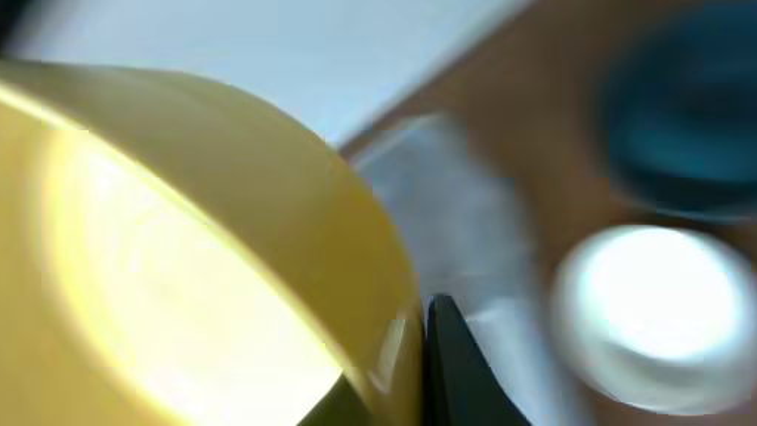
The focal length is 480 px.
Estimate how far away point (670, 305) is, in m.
0.355
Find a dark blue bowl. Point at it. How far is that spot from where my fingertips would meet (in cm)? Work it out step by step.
Where the fingertips would meet: at (414, 334), depth ≈ 9.5 cm
Dark blue bowl: at (720, 107), depth ≈ 37.7 cm
Ahead = object depth - fingertip depth = 37.7 - 9.5 = 28.2 cm
Right of the fingertips ≈ 24.2 cm
Down from the fingertips ≈ -7.5 cm
Distance = √(ahead² + right² + down²) = √(28.2² + 24.2² + (-7.5)²) = 37.9 cm
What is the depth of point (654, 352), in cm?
35.1
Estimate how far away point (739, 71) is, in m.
0.373
